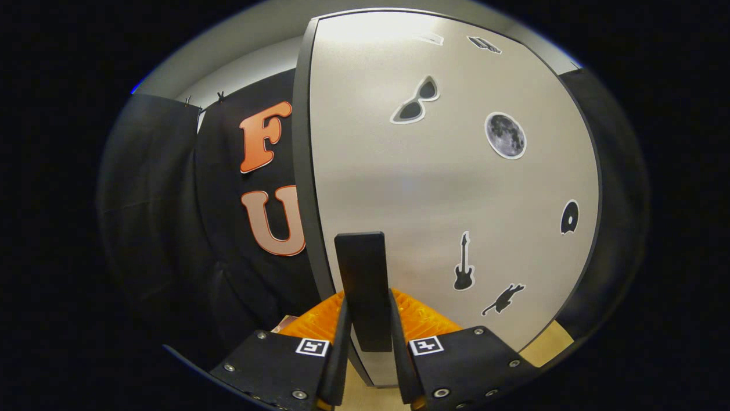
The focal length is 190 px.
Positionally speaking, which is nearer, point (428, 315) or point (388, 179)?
point (428, 315)

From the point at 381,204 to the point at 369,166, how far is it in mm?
35

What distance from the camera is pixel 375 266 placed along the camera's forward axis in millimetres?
111

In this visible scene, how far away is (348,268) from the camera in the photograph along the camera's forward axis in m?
0.113

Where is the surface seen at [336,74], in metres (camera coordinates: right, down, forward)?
(-0.029, -0.146, 0.141)

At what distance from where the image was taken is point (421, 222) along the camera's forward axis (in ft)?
0.465

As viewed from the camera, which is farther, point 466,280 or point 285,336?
point 466,280

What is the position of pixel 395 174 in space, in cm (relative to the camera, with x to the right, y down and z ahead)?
(2.3, -2.7, 14.2)

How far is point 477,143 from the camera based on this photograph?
133 millimetres

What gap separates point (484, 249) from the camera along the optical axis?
0.454 feet

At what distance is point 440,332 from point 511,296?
0.518ft

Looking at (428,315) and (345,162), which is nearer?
(428,315)

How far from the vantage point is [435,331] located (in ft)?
0.226

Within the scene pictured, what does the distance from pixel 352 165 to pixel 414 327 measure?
0.435 ft

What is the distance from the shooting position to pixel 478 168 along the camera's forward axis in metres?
0.134

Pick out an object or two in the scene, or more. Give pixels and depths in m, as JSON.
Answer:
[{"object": "grey cabinet door", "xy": [452, 187], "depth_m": 0.138}]

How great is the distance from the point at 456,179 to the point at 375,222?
0.247 ft

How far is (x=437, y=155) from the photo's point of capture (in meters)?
0.137
